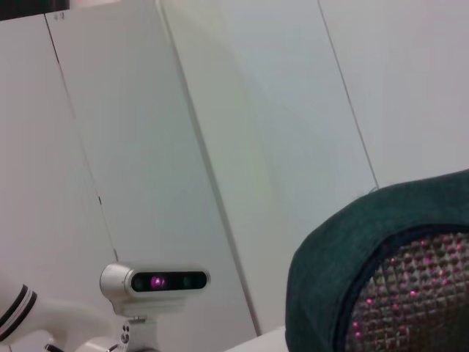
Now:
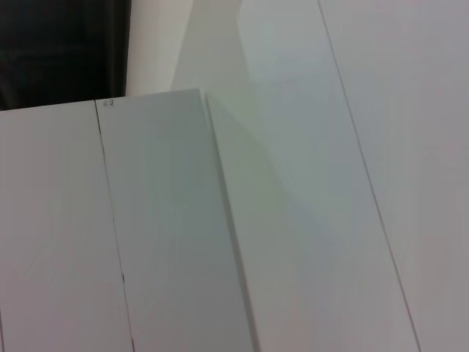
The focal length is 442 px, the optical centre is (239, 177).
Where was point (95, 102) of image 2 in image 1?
[45, 16]
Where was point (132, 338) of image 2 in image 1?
[113, 247]
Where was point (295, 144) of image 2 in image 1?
[260, 35]
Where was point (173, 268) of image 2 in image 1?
[146, 179]
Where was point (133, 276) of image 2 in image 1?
[107, 190]
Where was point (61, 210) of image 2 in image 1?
[25, 131]
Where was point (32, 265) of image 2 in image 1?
[3, 186]
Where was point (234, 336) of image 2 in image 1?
[210, 237]
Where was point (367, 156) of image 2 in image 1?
[332, 33]
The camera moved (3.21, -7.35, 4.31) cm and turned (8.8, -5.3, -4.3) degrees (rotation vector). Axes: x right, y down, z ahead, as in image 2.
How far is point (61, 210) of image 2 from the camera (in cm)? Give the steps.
In image 1: (25, 131)
Lens distortion: small
Without the rotation = (25, 131) rotated by (-8.8, 5.3, 4.3) degrees = (76, 186)
Shift in y = 186 - 210 = -24 px
Pixels from centre = 186 - 177 = 9 px
Depth = (focal length * move down - pixels from centre * move ahead) / shift = (442 * (-7.35) - 9 * 4.31) / (-24) = (-3248.7 - 38.79) / (-24) = -3287.49 / (-24) = 137.0 cm
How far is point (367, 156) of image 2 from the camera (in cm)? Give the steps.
In image 1: (332, 33)
Lens distortion: small
Without the rotation = (332, 33) rotated by (-8.8, 5.3, 4.3) degrees = (380, 111)
Shift in y = 111 - 156 = -45 px
Pixels from centre = 111 - 177 = -66 px
Depth = (focal length * move down - pixels from centre * move ahead) / shift = (442 * (-7.35) - (-66) * 4.31) / (-45) = (-3248.7 - (-284.46)) / (-45) = -2964.24 / (-45) = 65.9 cm
